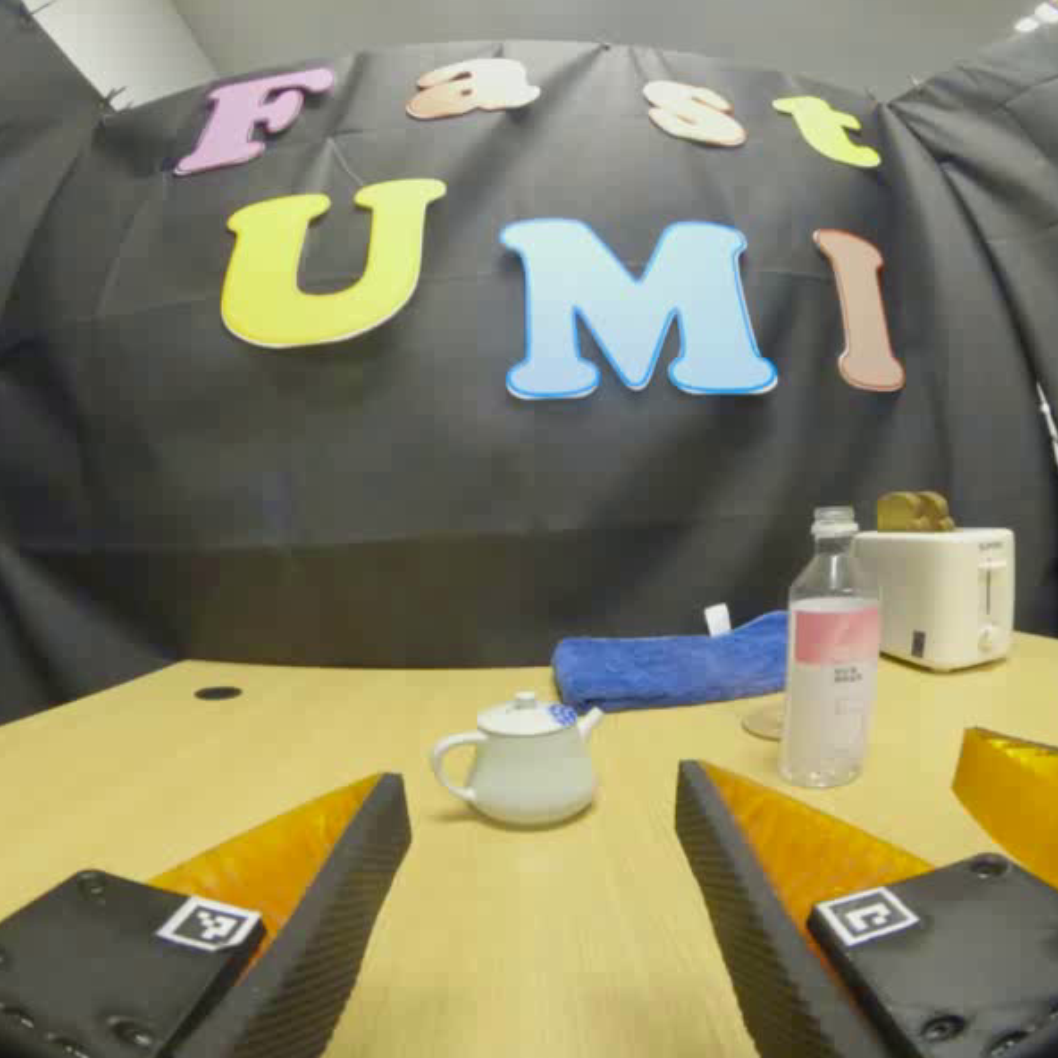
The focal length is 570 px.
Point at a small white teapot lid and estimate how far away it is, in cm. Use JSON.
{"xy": [522, 717], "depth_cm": 33.1}
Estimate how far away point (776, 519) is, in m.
0.746
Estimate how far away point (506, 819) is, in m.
0.312
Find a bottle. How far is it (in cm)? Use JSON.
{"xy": [831, 592], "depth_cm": 32.1}
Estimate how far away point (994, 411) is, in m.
0.746
